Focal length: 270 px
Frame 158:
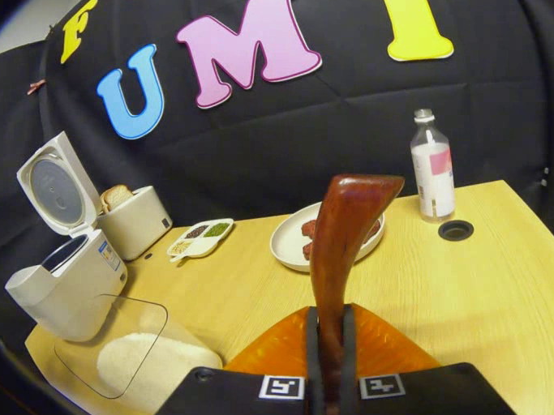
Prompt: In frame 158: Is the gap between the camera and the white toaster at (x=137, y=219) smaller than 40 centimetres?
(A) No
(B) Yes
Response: A

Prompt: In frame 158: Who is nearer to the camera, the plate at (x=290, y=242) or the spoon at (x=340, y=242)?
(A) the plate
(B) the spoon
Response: B

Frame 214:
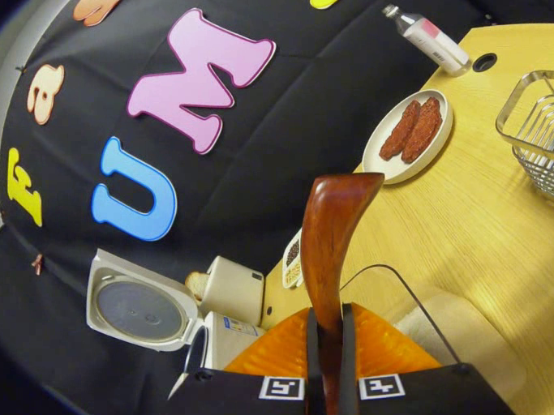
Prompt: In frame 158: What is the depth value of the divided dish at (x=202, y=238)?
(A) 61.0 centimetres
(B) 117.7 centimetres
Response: A

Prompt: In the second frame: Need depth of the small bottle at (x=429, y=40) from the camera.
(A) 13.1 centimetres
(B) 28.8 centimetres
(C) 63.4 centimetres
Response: B

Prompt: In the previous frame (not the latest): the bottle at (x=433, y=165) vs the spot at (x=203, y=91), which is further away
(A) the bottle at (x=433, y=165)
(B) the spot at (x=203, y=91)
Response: B

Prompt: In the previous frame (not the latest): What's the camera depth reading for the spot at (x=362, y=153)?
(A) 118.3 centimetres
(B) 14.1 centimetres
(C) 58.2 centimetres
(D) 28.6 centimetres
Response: C

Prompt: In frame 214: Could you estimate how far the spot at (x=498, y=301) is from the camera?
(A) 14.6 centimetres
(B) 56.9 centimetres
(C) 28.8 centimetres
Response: A

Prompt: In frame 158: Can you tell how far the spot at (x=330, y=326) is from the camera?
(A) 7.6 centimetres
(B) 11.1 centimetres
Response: B

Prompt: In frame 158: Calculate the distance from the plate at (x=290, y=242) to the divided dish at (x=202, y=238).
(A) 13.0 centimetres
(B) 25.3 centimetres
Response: B

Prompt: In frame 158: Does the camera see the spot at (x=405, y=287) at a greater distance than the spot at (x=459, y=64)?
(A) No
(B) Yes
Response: A

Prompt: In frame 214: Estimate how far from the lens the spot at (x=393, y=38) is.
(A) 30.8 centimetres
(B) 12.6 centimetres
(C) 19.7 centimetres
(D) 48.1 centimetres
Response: D

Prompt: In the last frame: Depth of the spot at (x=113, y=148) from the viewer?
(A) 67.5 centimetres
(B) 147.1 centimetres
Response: A

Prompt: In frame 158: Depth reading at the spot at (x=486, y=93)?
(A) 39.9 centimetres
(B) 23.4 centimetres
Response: A

